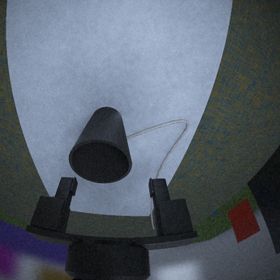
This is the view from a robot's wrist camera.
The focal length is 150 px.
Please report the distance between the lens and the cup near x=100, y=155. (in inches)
7.5
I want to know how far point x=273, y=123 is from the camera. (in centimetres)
25.0
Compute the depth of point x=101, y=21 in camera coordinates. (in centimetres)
12.8
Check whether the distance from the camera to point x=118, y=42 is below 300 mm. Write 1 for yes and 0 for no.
1
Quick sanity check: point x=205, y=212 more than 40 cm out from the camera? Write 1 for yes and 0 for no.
1
